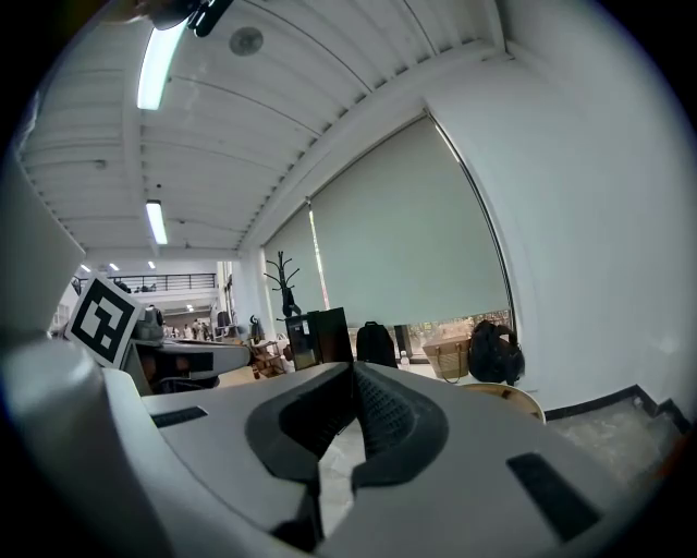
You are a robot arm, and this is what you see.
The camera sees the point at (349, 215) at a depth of 6.2 feet.
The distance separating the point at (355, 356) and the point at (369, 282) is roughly 2.7 feet.
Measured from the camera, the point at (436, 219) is 4.1 feet away.
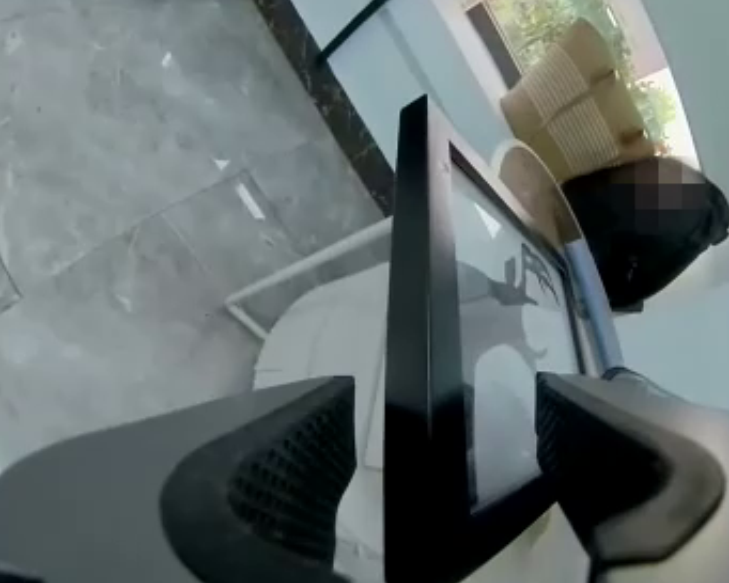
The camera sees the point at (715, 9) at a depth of 0.9 feet.
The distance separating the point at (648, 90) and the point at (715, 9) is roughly 1.0 feet.
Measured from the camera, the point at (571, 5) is 1.8 feet away.
